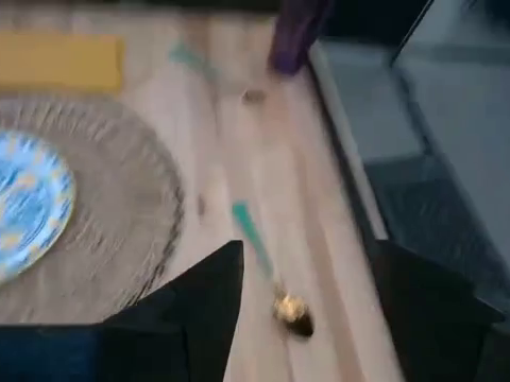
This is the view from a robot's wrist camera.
Fingertips: closer than 500mm to the spoon near (x=289, y=308)?

Yes

